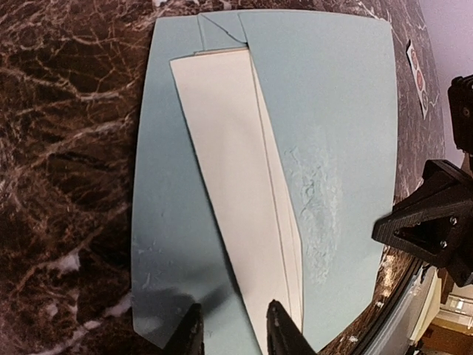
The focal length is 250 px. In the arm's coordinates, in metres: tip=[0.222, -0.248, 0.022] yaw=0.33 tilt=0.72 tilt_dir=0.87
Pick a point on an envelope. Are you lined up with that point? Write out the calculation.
Envelope: at (326, 68)
Going straight down, the gripper lands at: (220, 301)
Offset right in the picture ≈ 0.071 m
Offset up in the picture ≈ 0.113 m
Picture right, in the arm's axes = (cos(yaw), sin(yaw)) = (cos(0.33), sin(0.33)) = (0.946, 0.324)
Picture up, in the arm's axes = (-sin(yaw), cos(yaw)) = (-0.324, 0.946)
Move = offset right * picture right + offset up * picture up = 0.071 * (0.946, 0.324) + 0.113 * (-0.324, 0.946) = (0.031, 0.130) m
New position = tip + move = (0.222, -0.248) + (0.031, 0.130) = (0.253, -0.118) m
Distance to move = sqrt(0.031^2 + 0.130^2) = 0.134 m
Lined up (within 0.02 m)? 0.134 >= 0.02, so no
